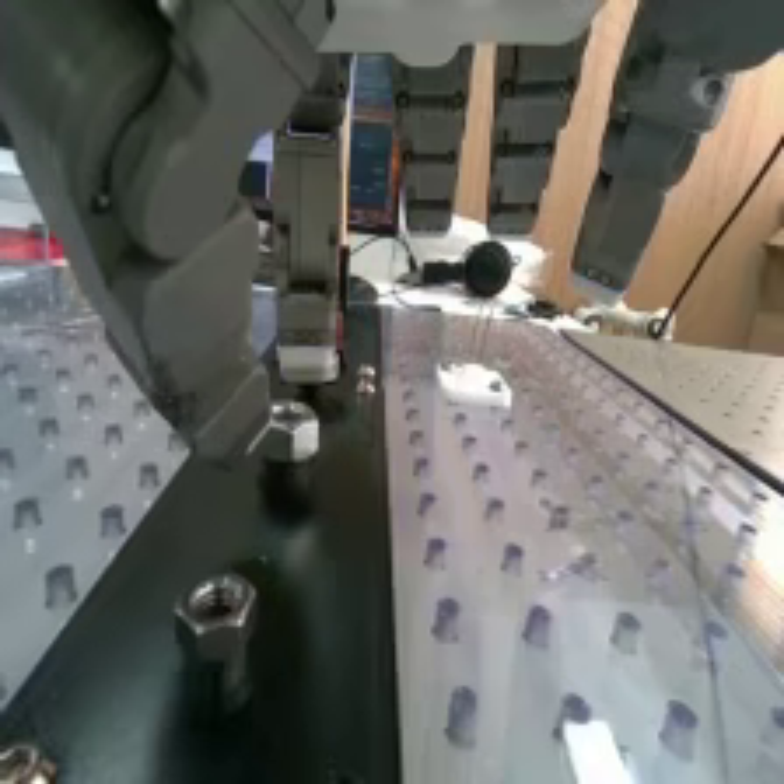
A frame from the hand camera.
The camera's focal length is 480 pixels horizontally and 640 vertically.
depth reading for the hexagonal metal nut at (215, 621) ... 8 cm.
